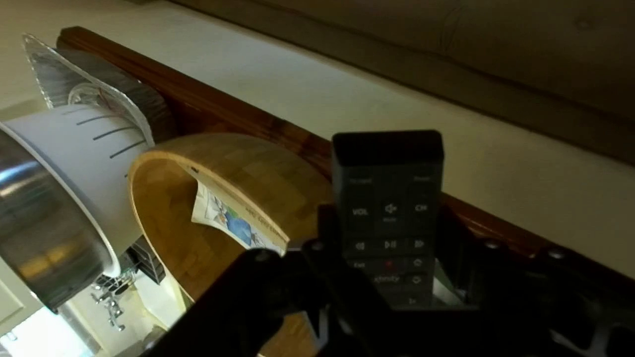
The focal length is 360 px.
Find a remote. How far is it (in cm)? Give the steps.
Location: (390, 198)
Edge pixels: (339, 219), (436, 218)
Apparent size = sqrt((436 - 339)^2 + (219 - 218)^2) = 97 px
Real size: about 4.1 cm
Depth = focal length * real size / apparent size = 360 * 4.1 / 97 = 15.2 cm
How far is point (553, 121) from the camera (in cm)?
59.7
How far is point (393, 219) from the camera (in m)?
0.15
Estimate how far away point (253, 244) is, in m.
0.41
